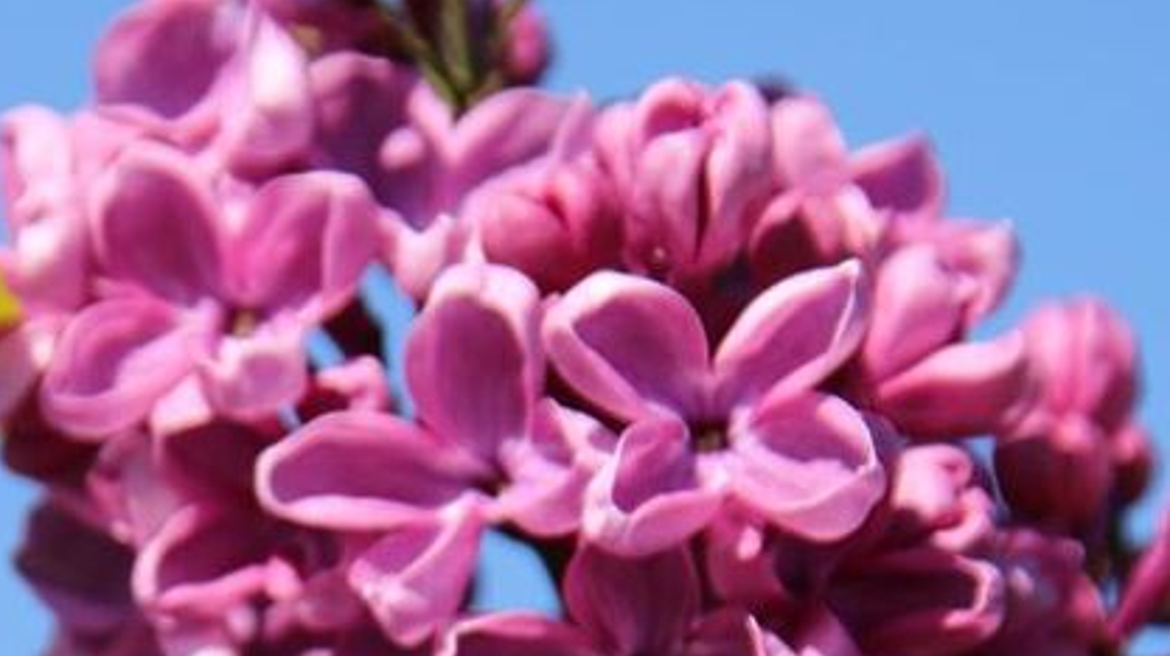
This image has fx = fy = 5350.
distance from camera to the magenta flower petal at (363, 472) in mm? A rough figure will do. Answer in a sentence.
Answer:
The magenta flower petal at (363, 472) appears at a camera distance of 302 mm.
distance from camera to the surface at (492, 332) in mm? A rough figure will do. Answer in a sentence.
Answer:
The surface at (492, 332) appears at a camera distance of 298 mm.
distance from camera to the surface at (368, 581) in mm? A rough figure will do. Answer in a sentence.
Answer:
The surface at (368, 581) appears at a camera distance of 298 mm.
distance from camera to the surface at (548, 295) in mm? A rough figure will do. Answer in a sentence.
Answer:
The surface at (548, 295) appears at a camera distance of 303 mm.
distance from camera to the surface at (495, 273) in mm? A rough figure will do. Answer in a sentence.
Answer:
The surface at (495, 273) appears at a camera distance of 298 mm.
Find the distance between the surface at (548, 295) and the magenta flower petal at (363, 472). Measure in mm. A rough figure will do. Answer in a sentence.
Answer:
The actual distance between the surface at (548, 295) and the magenta flower petal at (363, 472) is close to 15 mm.
